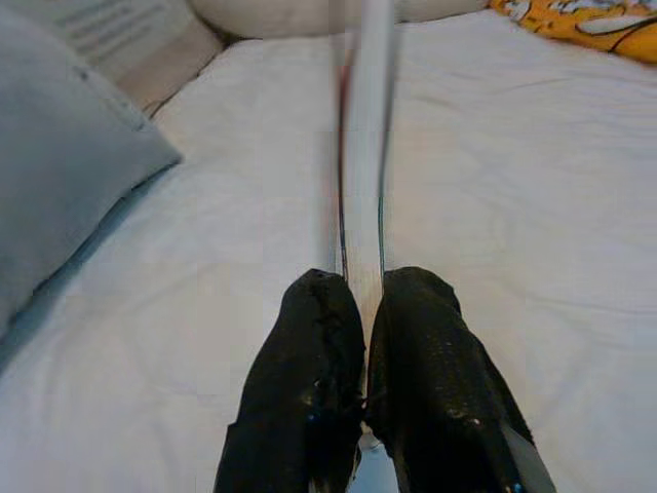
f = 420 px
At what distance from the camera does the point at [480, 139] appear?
0.523 m

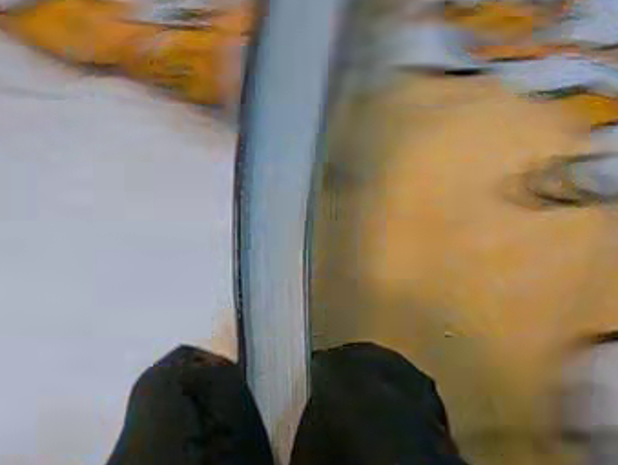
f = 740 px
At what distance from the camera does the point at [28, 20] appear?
0.812 m

